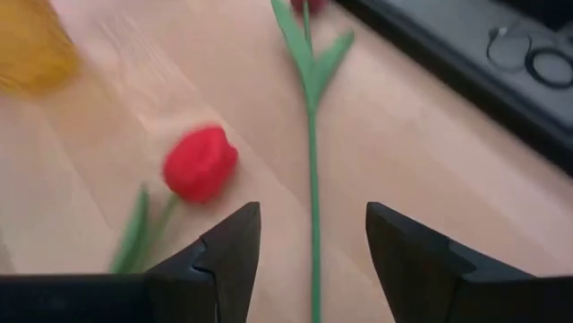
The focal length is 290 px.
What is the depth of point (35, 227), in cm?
15.7
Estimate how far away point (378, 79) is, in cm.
23.0
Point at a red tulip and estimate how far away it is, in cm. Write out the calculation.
Location: (200, 164)
Edge pixels: (176, 193), (225, 135)
Size in pixels = √((225 − 176)² + (193 − 135)²) = 76 px
True size ≈ 4.1 cm
Distance from the camera = focal length × true size ÷ size in pixels = 290 × 4.1 ÷ 76 = 15.6 cm
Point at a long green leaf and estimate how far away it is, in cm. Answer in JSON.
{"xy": [126, 258], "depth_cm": 14.2}
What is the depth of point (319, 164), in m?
0.189
